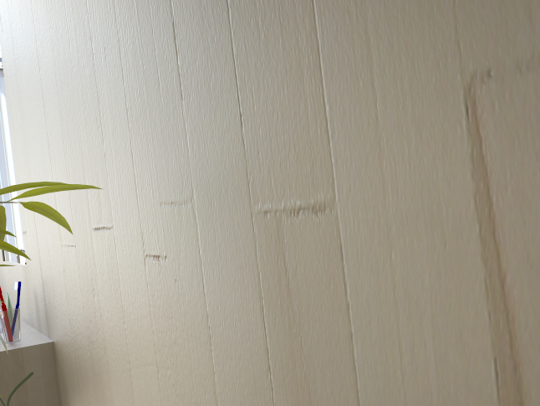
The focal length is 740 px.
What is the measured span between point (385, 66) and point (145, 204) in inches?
27.1

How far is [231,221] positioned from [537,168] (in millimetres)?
489

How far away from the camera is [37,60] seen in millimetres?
1903

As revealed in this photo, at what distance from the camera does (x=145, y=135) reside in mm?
1153

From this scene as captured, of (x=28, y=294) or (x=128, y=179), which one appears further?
(x=28, y=294)

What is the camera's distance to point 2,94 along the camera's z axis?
2584mm

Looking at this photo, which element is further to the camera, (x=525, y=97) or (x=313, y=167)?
(x=313, y=167)

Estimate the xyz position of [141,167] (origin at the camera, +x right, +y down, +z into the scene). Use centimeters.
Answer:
(-20, -6, 119)

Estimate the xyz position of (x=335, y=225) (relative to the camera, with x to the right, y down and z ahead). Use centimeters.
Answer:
(6, 2, 67)

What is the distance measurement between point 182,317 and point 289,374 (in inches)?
13.2

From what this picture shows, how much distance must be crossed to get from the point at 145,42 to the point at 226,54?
0.98 ft

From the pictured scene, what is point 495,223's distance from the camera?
0.48m

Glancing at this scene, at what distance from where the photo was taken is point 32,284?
2400 millimetres

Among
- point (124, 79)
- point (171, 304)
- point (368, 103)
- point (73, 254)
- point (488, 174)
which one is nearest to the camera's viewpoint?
point (488, 174)

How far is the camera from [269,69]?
0.75 meters

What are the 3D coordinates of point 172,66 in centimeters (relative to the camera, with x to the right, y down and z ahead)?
(-13, -18, 101)

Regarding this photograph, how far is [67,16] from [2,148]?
4.29 feet

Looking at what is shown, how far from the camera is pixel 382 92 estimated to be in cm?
58

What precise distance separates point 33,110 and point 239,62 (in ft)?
4.45

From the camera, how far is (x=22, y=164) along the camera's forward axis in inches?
90.6

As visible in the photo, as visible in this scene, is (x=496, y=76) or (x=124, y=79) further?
(x=124, y=79)

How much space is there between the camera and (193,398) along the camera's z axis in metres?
1.08

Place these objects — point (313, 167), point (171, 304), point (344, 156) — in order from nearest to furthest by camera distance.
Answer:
point (344, 156)
point (313, 167)
point (171, 304)
